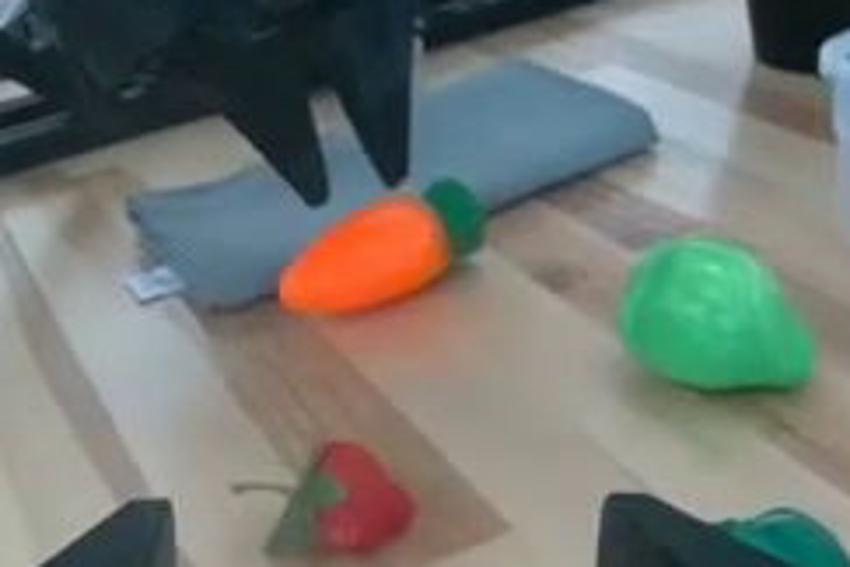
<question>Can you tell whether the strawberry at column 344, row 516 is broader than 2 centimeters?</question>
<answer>yep</answer>
